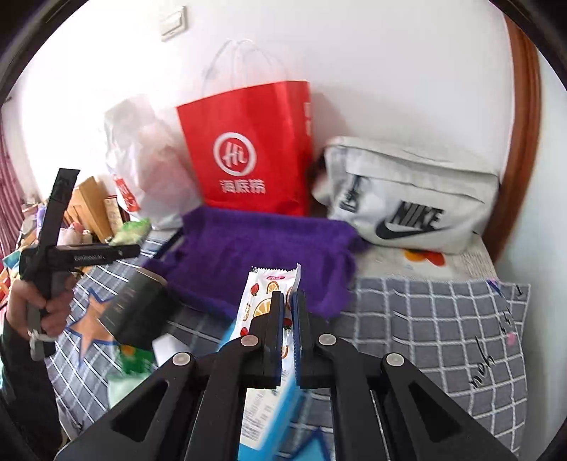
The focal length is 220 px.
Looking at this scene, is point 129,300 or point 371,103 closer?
point 129,300

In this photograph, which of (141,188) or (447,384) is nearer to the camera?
(447,384)

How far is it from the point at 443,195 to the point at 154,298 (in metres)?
0.465

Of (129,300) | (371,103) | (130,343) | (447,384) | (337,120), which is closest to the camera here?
(447,384)

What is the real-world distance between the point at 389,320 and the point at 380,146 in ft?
0.838

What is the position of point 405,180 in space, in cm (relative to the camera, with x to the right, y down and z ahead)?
(18.3, -9.5, 29.4)

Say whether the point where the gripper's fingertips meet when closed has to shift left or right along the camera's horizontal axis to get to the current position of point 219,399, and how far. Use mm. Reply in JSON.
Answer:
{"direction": "left", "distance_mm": 20}

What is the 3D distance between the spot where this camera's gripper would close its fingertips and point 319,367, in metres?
0.064

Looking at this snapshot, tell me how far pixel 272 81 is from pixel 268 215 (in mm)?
281

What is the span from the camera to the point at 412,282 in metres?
0.297

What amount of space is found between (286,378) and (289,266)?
0.643 ft

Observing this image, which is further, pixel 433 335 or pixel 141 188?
pixel 141 188

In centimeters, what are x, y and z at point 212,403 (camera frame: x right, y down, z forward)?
(-2.1, 4.4, 4.5)

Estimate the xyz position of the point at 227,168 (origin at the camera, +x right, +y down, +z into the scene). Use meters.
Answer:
(-0.113, -0.136, 0.383)

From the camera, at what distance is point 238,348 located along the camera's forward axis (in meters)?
0.070

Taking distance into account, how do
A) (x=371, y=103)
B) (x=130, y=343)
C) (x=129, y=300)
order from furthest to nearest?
1. (x=371, y=103)
2. (x=129, y=300)
3. (x=130, y=343)

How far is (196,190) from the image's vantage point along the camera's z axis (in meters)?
0.470

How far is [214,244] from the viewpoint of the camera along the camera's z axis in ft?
1.343

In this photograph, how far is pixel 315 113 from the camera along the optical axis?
0.384m

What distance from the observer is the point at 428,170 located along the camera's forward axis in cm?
28.1

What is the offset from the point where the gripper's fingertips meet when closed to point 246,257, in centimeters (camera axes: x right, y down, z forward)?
(-7.4, -0.8, 24.3)

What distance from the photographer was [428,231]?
12.19 inches

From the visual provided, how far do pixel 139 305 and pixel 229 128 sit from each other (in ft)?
1.023

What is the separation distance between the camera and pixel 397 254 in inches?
13.81

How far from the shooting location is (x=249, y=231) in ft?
1.395

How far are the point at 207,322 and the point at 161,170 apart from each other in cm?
32.6

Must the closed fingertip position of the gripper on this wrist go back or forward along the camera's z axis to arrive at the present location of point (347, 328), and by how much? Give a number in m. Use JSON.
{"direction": "forward", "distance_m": 0.129}
